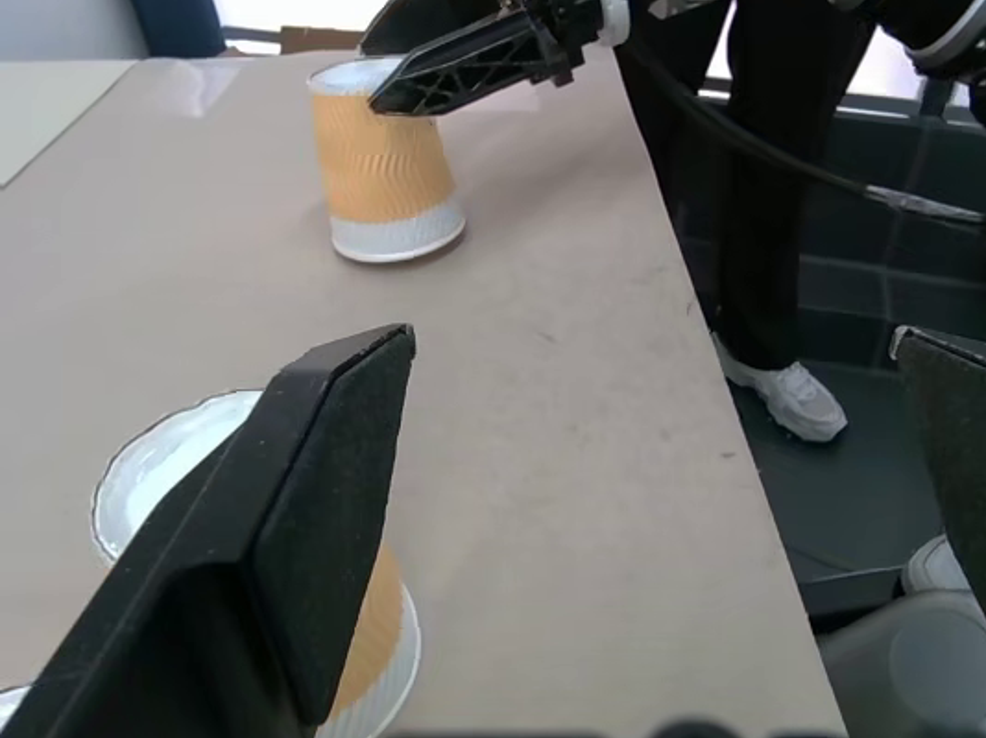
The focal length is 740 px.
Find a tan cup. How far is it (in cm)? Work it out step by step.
Location: (396, 211)
Opposite edges: (356, 61), (405, 259)
Size in the image = sqrt((405 - 356)^2 + (259 - 61)^2) = 204 px
Real size: about 9.4 cm
Distance = focal length * real size / size in the image = 740 * 9.4 / 204 = 34.1 cm
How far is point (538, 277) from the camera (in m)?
0.360
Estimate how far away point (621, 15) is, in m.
0.315
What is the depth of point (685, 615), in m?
0.222
